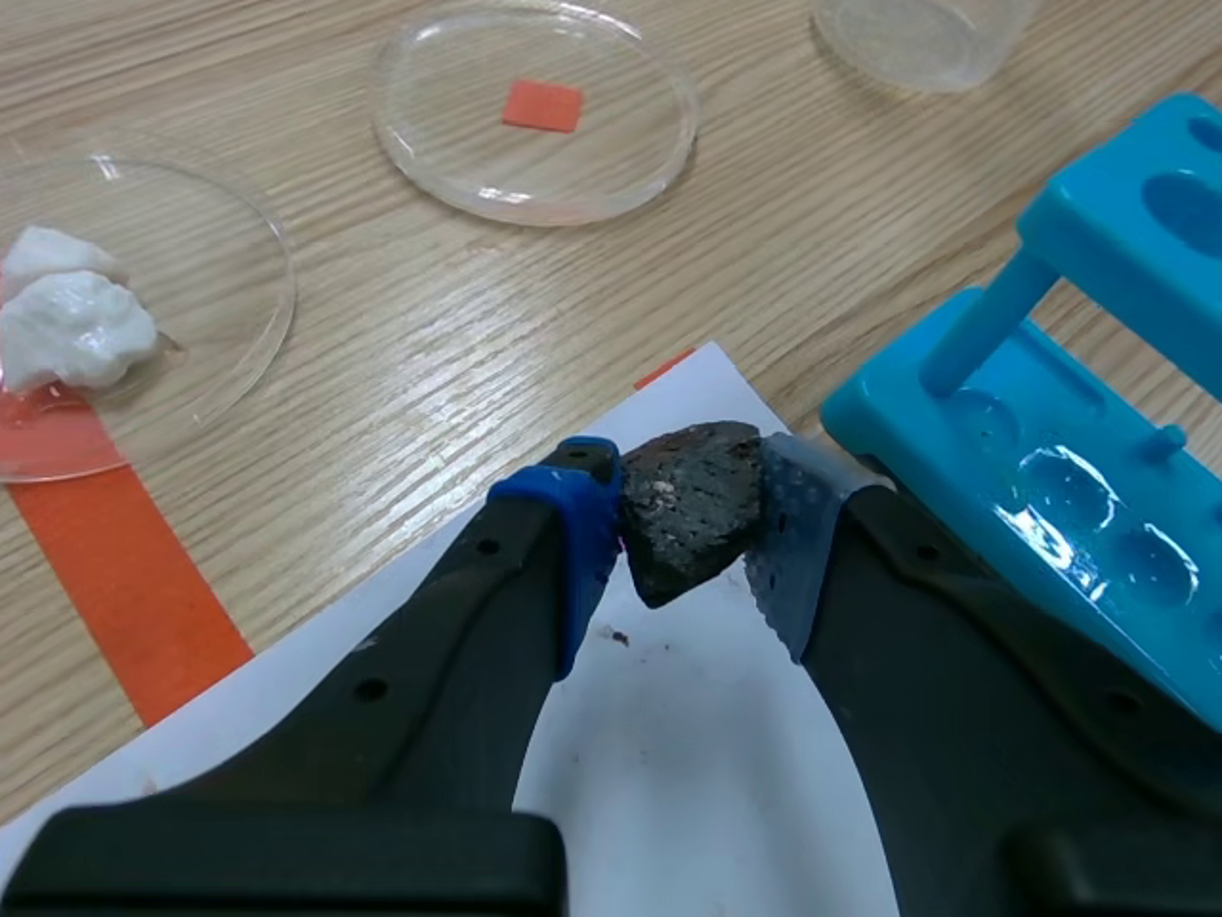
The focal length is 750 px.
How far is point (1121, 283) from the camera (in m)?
0.11
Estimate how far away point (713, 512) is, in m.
0.12
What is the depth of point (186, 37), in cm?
21.2
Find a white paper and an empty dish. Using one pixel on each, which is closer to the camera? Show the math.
White paper: at (718, 763), depth: about 13.8 cm
Empty dish: at (623, 146), depth: about 21.2 cm
Depths: 13.8 < 21.2
Closer to the camera: white paper
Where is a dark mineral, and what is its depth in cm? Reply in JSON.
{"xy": [690, 499], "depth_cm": 11.7}
